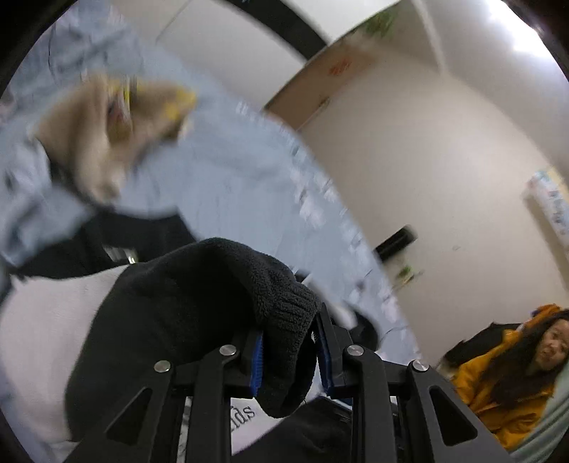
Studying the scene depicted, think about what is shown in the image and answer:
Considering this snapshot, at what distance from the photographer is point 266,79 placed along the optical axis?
1.314 m

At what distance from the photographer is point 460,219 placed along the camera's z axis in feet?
4.676

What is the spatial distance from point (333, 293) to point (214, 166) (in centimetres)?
39.7

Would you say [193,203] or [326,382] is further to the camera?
[193,203]

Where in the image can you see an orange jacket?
[472,380]

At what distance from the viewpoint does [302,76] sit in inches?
102.52

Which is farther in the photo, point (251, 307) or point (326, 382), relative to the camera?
point (251, 307)

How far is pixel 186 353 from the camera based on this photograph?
106 millimetres

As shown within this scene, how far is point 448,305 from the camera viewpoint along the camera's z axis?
1416 mm

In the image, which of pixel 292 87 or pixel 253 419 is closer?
pixel 253 419

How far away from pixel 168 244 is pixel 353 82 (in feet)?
10.484

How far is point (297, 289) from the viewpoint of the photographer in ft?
0.338

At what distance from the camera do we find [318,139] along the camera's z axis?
2583 mm

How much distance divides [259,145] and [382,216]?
66.46 inches

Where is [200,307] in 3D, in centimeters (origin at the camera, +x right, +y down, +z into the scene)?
(-4.8, 3.2, 11.0)

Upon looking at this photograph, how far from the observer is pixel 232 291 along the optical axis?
0.341ft

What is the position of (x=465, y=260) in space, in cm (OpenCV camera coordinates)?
(147.9, 9.6, 137.0)

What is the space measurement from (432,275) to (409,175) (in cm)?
95.7
